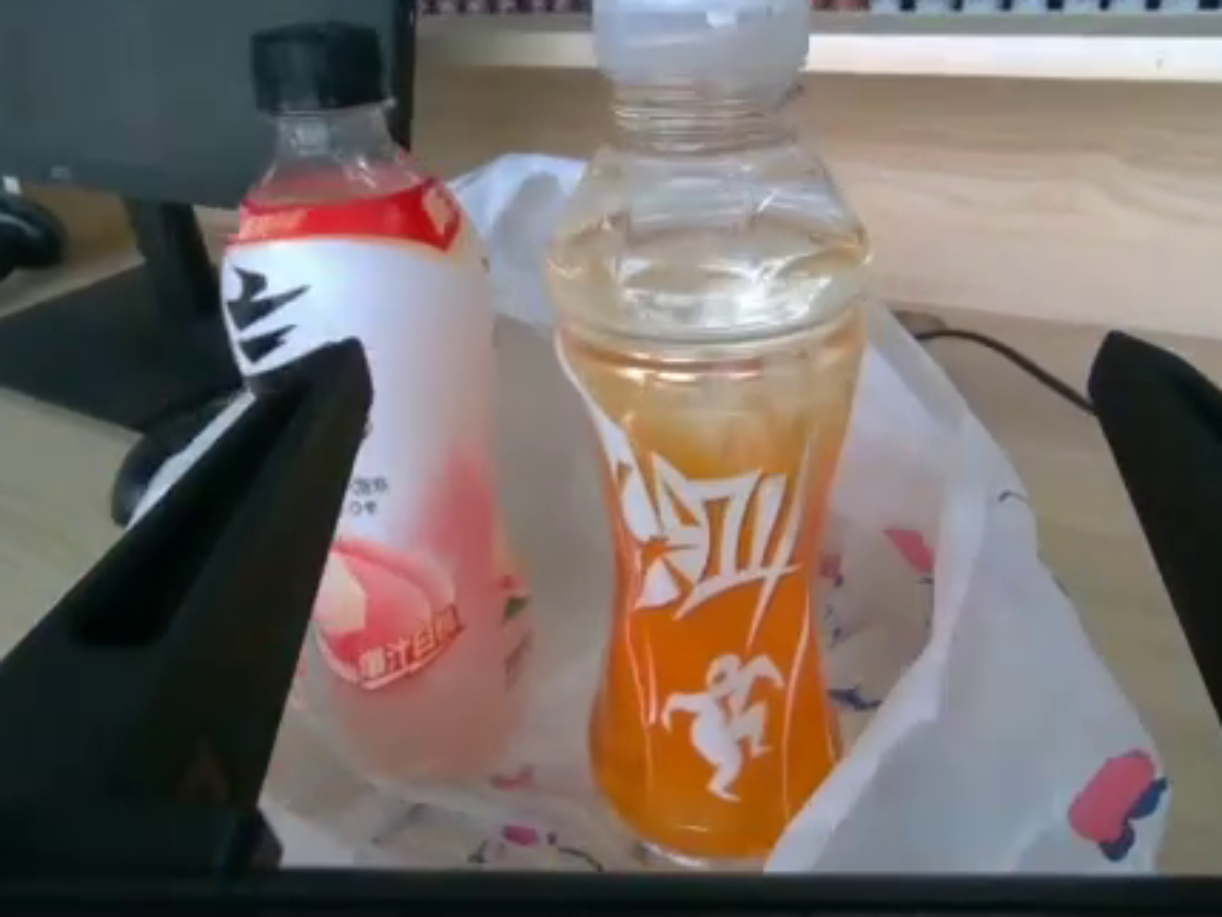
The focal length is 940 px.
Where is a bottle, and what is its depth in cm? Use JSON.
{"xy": [351, 257], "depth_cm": 20.4}
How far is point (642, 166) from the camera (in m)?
0.162
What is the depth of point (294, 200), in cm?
20.5
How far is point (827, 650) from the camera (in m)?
0.306
